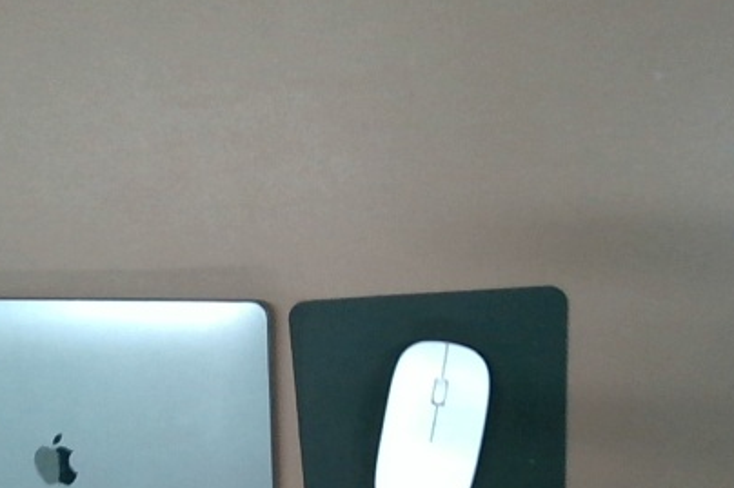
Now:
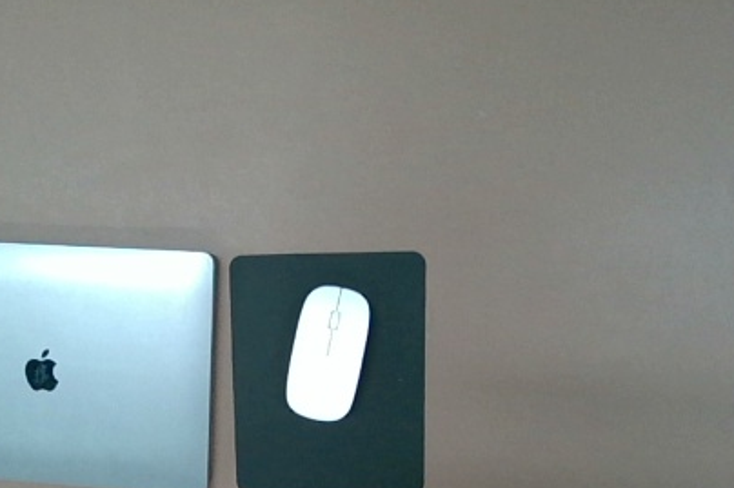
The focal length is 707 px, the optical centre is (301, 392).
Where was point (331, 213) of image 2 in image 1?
[429, 236]
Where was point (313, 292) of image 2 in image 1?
[408, 351]
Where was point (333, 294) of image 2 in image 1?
[437, 354]
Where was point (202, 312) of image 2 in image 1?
[256, 383]
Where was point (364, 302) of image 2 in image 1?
[480, 362]
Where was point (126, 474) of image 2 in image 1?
out of view
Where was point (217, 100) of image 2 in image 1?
[257, 84]
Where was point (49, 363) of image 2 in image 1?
[64, 452]
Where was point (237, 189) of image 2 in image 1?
[293, 210]
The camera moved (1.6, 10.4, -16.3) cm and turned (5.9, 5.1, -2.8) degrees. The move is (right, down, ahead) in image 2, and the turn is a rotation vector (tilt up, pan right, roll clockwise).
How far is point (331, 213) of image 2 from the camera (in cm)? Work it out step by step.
In image 1: (429, 236)
Lens distortion: small
Without the rotation = (429, 236) rotated by (-5.9, -5.1, 2.8) degrees = (369, 317)
Parallax in y = 317 − 213 = 104 px
Pixels from centre = 317 − 392 = -75 px
Depth = (focal length × move down − pixels from centre × move ahead) / parallax = (707 × 10.4 − (-75) × (-16.3)) / 104 = (7352.8 − 1222.5) / 104 = 6130.3 / 104 = 58.9 cm
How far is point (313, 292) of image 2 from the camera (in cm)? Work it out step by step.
In image 1: (408, 351)
Lens distortion: small
Without the rotation = (408, 351) rotated by (-5.9, -5.1, 2.8) degrees = (344, 428)
Parallax in y = 428 − 292 = 136 px
Pixels from centre = 428 − 392 = 36 px
Depth = (focal length × move down − pixels from centre × move ahead) / parallax = (707 × 10.4 − 36 × (-16.3)) / 136 = (7352.8 − (-586.8)) / 136 = 7939.6 / 136 = 58.4 cm
